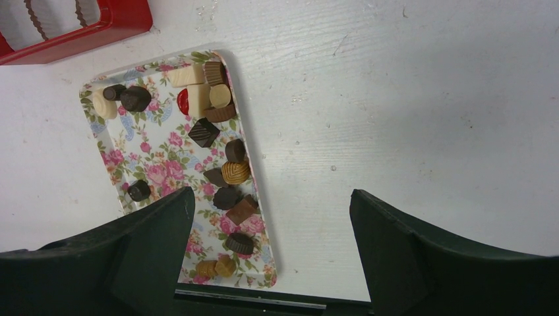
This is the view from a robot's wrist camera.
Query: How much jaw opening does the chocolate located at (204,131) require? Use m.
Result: Maybe 0.027m.
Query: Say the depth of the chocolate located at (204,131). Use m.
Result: 0.316m.
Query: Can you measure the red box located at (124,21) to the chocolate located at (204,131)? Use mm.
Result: About 131mm apart.
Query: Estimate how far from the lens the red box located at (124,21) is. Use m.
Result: Roughly 0.276m from the viewpoint.
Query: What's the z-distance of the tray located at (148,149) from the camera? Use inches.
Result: Looks like 14.4in.
